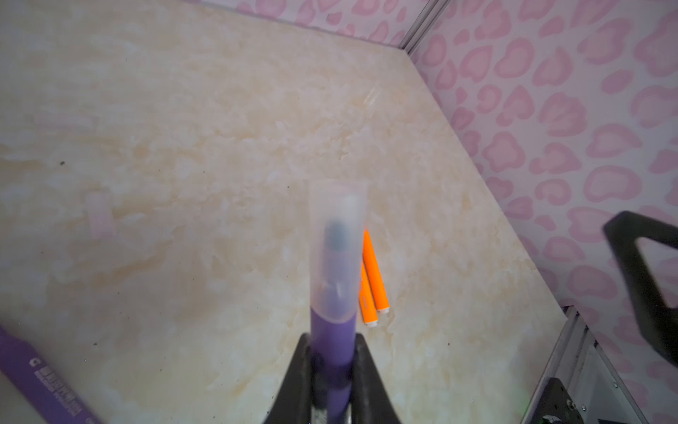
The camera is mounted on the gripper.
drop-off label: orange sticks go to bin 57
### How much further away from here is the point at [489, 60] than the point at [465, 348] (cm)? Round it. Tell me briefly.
I'd say 22 cm.

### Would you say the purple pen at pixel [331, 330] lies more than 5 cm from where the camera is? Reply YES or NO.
YES

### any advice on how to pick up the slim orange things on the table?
gently, one at a time

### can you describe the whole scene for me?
a black gripper is holding a purple item with a cloudy, see-through top over a cream, marbled tabletop. two slim orange sticks lie on the table, and part of another purple item shows at the lower left. the background has a pink heart pattern, and a dark shape pokes in from the right.

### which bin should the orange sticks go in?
bin 57

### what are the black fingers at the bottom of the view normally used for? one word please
gripping

